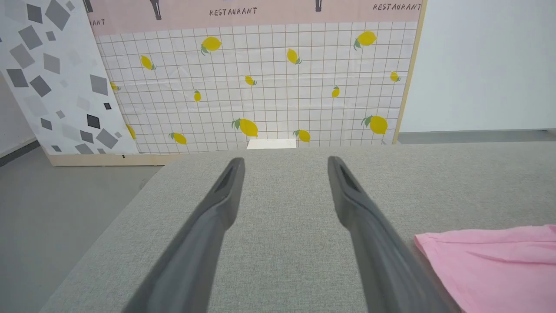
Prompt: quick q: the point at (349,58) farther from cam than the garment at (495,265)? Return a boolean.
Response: True

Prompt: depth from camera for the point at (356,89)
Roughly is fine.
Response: 80 cm.

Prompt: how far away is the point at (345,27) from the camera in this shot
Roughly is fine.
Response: 71 cm.

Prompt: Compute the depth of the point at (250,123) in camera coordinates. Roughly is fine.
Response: 89 cm.

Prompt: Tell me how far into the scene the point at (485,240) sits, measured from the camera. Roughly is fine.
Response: 23 cm.

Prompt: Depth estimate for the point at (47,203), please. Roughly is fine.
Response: 83 cm.

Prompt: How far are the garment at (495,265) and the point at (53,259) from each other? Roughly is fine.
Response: 101 cm.

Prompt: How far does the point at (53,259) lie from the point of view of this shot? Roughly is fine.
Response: 62 cm.

